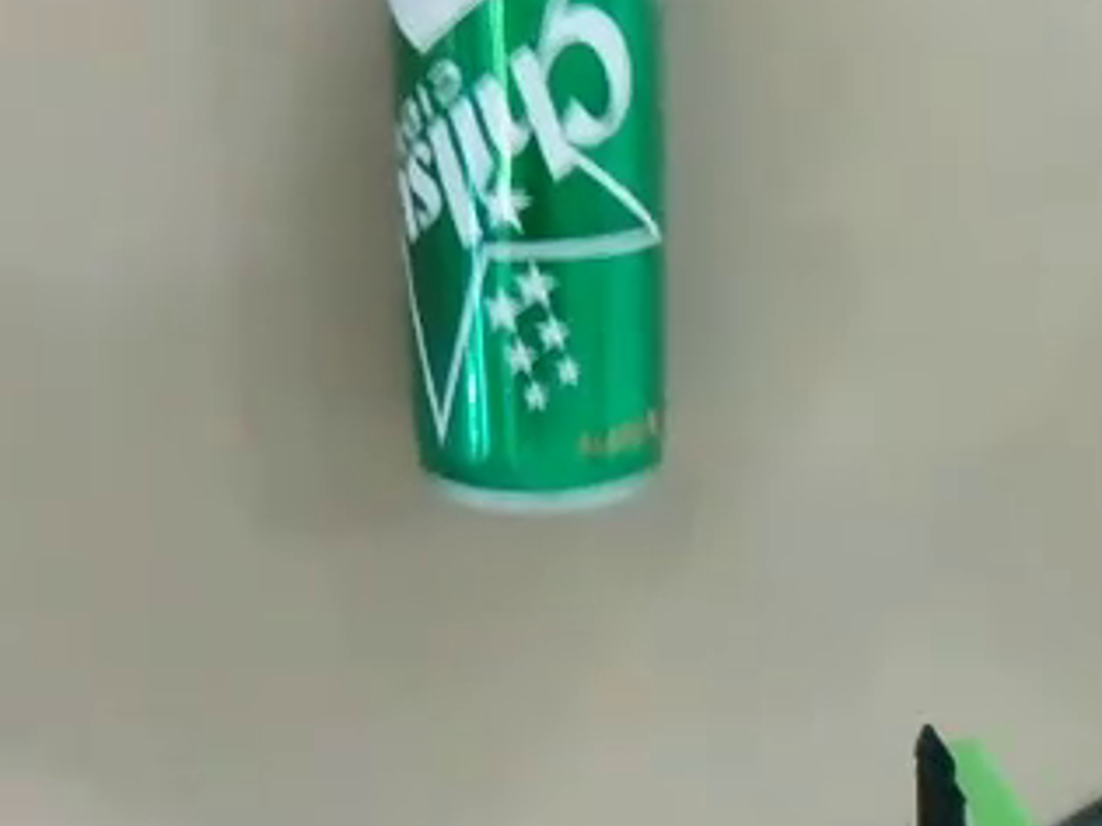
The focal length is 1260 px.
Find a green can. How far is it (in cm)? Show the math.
Position in the image: (526, 148)
Edges: (398, 148), (664, 135)
Size in pixels = sqrt((664 - 398)^2 + (148 - 135)^2) = 266 px
True size ≈ 5.0 cm
Depth = focal length * true size / size in pixels = 1260 * 5.0 / 266 = 23.7 cm
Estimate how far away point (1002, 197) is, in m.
0.291
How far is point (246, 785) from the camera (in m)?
0.319
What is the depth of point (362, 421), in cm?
28.8
